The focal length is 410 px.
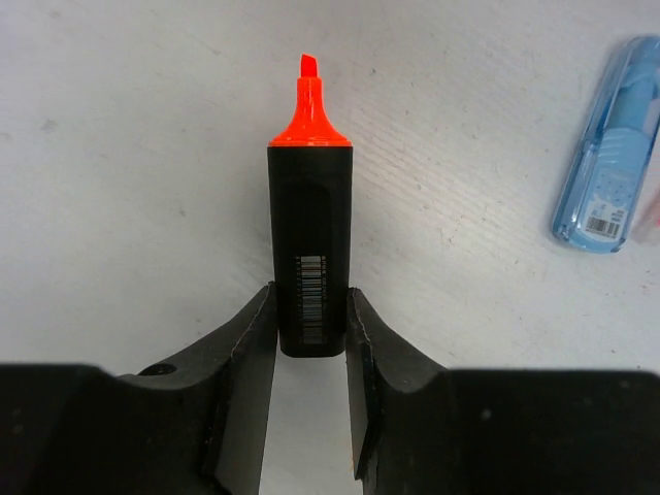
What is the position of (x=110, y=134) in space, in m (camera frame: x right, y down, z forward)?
(-0.093, -0.051, 0.170)

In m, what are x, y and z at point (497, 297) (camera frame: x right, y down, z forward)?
(0.074, 0.019, 0.177)

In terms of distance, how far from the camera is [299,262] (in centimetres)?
13.2

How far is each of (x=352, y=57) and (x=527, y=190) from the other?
92 mm

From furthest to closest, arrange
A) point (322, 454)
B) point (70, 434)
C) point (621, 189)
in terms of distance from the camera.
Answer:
point (322, 454) > point (621, 189) > point (70, 434)

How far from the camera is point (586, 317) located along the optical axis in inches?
6.98

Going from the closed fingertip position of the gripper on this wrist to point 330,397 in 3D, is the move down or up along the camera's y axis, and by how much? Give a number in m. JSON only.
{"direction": "down", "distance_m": 0.049}

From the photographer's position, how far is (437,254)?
0.175 meters

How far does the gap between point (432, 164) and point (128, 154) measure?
0.129 meters

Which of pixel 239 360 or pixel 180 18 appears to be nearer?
pixel 239 360

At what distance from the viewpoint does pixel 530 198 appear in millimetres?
171

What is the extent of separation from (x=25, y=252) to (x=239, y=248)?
97 mm

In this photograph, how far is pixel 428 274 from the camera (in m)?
0.176

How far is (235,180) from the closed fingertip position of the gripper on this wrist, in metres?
0.063

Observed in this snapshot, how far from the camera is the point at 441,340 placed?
18.0 centimetres

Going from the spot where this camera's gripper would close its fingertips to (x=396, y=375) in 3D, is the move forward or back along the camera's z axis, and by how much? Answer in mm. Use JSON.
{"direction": "back", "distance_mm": 77}

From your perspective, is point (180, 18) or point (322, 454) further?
point (322, 454)

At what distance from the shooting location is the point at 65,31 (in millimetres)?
165

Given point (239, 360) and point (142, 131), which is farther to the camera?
point (142, 131)

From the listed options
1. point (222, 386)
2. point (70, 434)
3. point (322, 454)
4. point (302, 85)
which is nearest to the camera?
point (70, 434)

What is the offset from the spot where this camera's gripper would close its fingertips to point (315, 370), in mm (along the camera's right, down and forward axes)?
(-1, 37, 34)

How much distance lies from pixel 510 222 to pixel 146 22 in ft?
0.568

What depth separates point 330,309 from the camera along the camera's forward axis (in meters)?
0.138

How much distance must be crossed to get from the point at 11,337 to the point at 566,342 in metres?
0.252

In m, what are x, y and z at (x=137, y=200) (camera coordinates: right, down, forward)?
(-0.083, -0.023, 0.174)

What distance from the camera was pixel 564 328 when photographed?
0.178m

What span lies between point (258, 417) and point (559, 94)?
0.168 metres
